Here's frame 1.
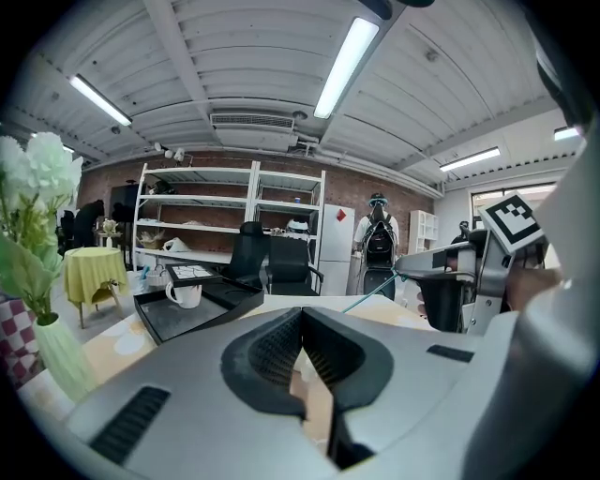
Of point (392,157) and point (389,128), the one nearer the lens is point (389,128).
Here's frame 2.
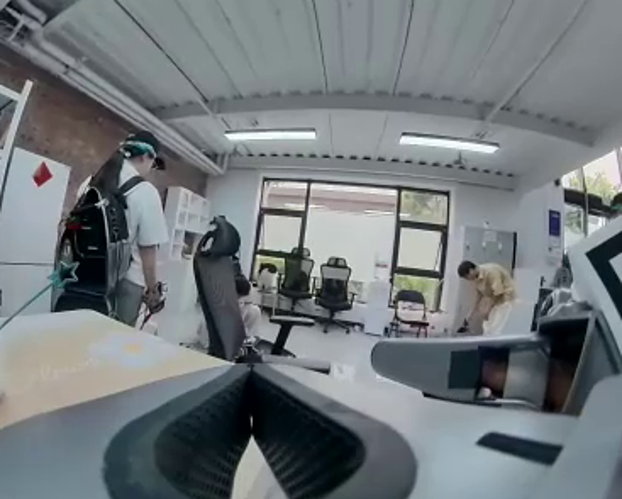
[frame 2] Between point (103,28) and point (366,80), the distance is 2.6 m.
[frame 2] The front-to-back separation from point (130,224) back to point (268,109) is 1.7 m.
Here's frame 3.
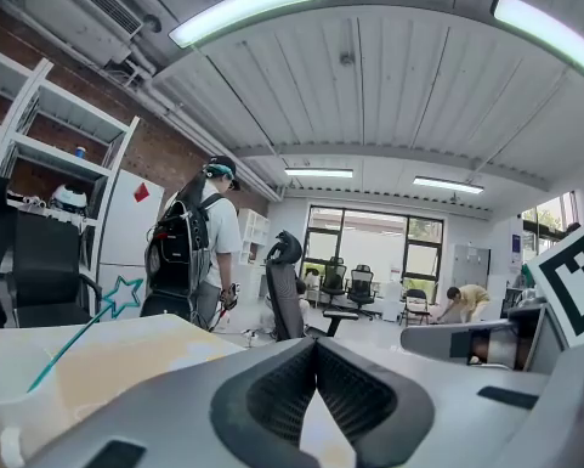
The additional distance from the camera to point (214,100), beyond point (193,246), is 1.3 m.
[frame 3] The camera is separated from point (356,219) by 4.2 m.
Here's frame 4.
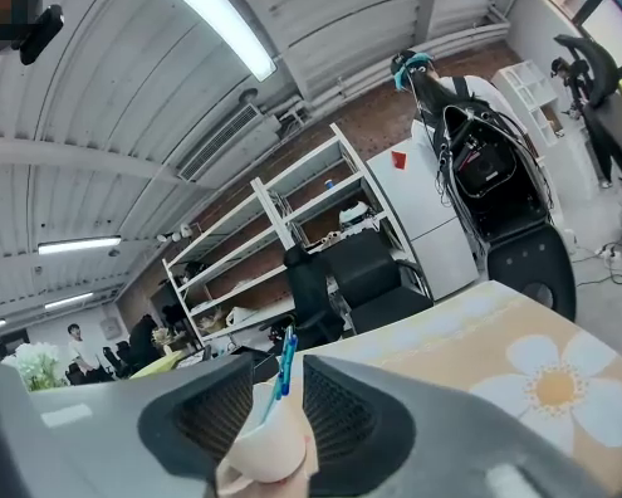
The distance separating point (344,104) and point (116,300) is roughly 7.1 m.
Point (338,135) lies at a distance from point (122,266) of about 5.1 m.
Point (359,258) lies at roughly 1.5 m from the camera.
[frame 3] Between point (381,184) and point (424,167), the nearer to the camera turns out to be point (424,167).
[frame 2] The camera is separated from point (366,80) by 2.4 m.
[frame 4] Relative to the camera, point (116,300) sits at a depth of 3.7 m.
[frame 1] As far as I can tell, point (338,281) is 2.1 m from the camera.
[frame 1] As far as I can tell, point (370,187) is 2.8 m from the camera.
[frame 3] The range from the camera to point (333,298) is 3.8 m.
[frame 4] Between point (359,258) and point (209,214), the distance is 2.6 m.
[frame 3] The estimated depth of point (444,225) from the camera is 3.5 m.
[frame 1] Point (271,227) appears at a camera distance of 2.4 m.
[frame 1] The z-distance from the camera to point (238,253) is 1.5 m.
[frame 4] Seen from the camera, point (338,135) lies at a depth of 1.7 m.
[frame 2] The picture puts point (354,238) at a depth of 4.5 m.
